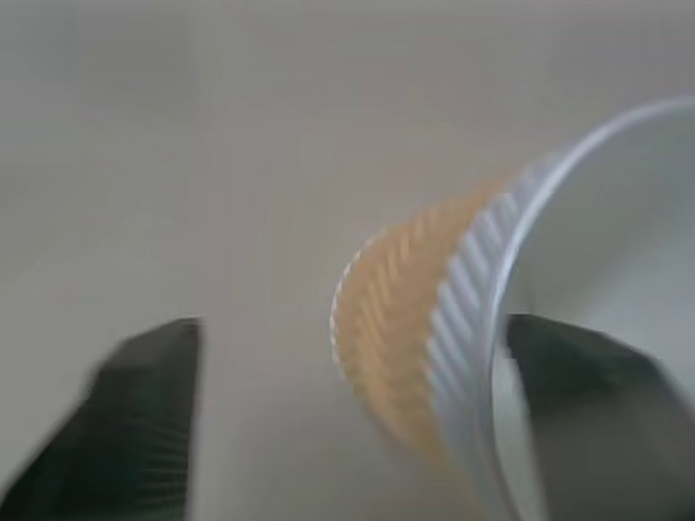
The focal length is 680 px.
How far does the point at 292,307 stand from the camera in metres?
0.169

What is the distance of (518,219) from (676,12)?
6.49 inches

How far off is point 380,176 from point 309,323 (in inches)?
1.72

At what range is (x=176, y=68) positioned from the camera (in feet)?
0.533

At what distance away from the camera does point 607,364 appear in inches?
3.12

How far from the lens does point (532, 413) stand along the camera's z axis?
9.1cm

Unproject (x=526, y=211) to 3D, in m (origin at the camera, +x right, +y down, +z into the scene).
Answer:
(0.024, -0.007, 0.096)

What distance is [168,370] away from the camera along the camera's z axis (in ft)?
0.268

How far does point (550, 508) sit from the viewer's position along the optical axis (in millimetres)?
86

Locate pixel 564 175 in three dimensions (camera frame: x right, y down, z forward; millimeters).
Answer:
(32, -13, 104)

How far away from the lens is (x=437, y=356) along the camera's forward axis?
104 mm

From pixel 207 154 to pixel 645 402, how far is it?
12.0 centimetres

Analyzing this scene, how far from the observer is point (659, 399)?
7.5 cm

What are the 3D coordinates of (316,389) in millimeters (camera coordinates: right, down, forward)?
(-8, 31, 165)

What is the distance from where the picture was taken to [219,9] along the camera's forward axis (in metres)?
0.166
